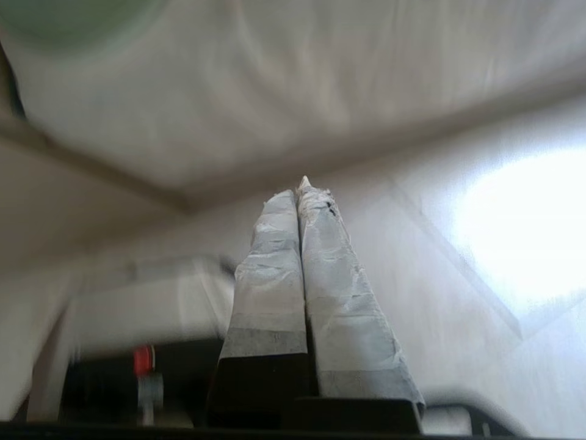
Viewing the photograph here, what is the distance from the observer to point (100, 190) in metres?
0.52

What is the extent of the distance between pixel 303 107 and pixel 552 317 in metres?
0.54

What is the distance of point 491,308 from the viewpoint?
2.201ft

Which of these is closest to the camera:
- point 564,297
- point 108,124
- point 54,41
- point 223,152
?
point 54,41

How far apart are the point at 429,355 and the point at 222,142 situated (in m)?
0.50

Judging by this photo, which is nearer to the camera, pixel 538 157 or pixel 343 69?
pixel 343 69

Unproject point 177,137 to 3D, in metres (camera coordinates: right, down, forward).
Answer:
(-0.135, -0.096, 0.449)

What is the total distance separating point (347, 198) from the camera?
0.75 meters

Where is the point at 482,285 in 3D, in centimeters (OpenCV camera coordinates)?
(31.6, 11.0, 67.8)

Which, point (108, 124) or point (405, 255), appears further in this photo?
point (405, 255)

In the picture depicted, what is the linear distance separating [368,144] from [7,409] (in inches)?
39.12

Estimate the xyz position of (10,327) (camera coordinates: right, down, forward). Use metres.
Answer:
(-0.674, 0.255, 0.878)

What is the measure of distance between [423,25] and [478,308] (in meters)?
0.49

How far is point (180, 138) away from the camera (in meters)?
0.45

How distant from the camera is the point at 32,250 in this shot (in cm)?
68.4

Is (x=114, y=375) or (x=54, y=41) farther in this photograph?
(x=114, y=375)

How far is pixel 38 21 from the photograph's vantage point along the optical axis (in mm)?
356

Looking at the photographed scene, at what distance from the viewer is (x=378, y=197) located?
73.3cm

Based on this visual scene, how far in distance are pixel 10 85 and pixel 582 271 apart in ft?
2.71

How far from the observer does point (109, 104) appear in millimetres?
374

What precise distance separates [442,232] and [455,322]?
0.15 meters

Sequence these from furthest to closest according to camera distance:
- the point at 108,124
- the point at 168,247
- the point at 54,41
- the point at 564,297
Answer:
the point at 168,247
the point at 564,297
the point at 108,124
the point at 54,41

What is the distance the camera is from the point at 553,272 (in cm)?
65.8
